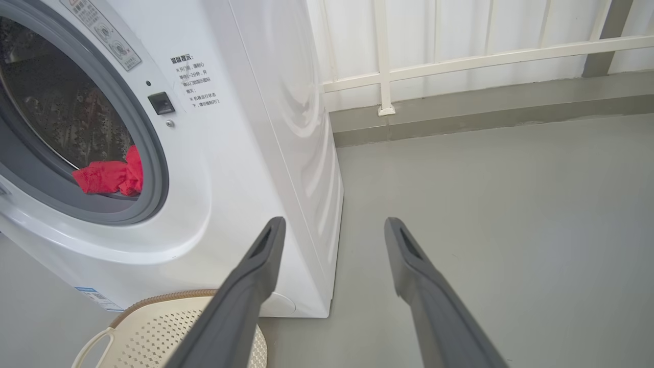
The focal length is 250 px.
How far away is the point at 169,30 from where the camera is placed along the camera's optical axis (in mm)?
211

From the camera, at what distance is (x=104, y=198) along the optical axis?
18.14 inches

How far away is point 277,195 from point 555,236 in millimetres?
666

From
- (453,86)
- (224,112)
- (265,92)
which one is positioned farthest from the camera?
(453,86)

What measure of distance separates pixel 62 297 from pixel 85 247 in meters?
0.540

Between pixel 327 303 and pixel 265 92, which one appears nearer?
pixel 265 92

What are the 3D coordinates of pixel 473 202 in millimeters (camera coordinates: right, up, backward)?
(432, 13, -731)

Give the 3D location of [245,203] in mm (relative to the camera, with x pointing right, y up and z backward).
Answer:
(-106, 4, -331)

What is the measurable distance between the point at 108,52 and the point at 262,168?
19.4cm

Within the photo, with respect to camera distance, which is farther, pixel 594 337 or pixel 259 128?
pixel 594 337

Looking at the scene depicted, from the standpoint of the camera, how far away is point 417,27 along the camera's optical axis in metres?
1.001

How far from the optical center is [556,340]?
0.425 metres

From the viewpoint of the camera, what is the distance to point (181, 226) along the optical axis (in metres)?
0.409

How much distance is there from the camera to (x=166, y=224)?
41.4cm

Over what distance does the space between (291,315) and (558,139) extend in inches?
42.37

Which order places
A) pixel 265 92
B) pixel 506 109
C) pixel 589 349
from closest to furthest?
pixel 265 92, pixel 589 349, pixel 506 109

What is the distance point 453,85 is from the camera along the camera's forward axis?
1152 mm

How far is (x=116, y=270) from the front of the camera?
500mm

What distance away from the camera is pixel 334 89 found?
3.848 ft

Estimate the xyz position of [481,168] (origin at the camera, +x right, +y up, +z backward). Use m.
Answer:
(0.524, 0.127, -0.839)

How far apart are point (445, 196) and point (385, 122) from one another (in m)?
0.490

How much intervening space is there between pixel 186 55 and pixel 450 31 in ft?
3.759
